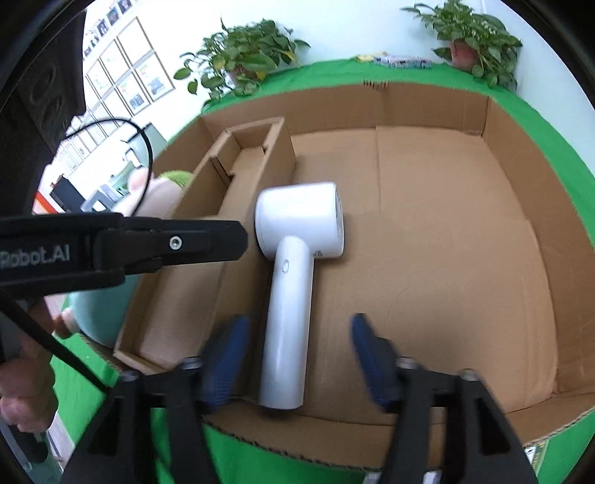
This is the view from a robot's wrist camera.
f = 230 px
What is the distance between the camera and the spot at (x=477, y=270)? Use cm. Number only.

13.2

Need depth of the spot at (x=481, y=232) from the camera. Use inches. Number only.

5.7

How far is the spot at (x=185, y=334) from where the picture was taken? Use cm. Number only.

11.3

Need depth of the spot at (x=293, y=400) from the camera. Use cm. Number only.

10.8

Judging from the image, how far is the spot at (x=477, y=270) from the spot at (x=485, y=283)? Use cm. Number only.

1.2

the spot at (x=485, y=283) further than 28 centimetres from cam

No

